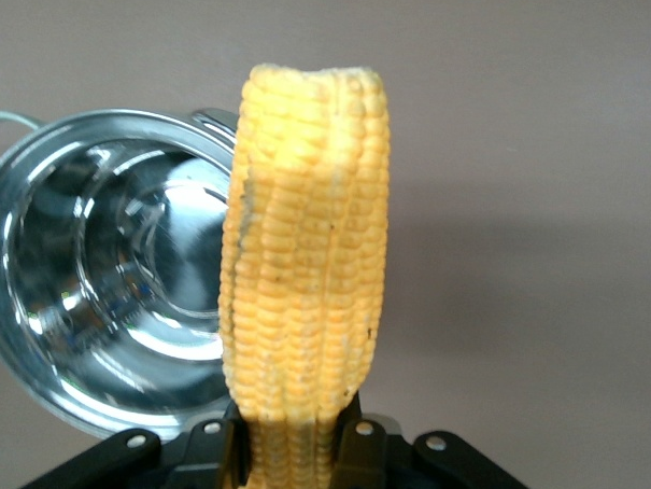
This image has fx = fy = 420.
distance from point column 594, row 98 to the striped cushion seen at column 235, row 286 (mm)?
not found
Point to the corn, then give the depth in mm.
column 305, row 278, 110 millimetres
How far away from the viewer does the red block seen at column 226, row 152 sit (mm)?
not in view
